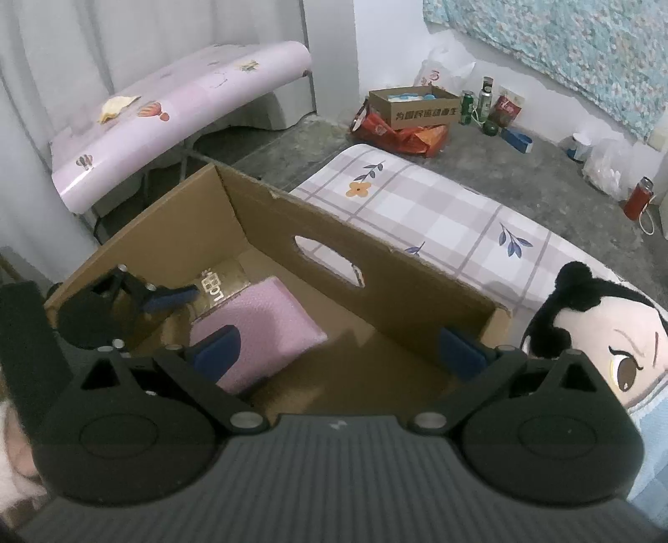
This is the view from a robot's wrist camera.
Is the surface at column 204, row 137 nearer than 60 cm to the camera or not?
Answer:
No
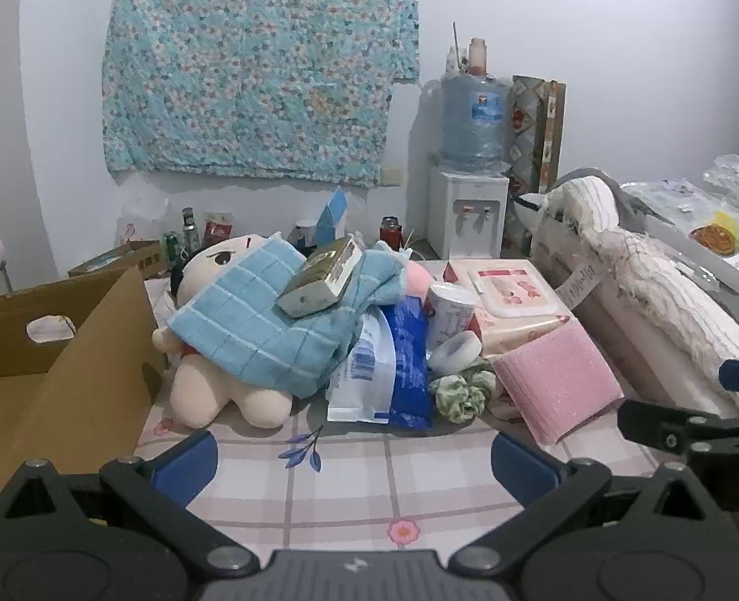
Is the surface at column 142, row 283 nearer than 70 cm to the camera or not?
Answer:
Yes
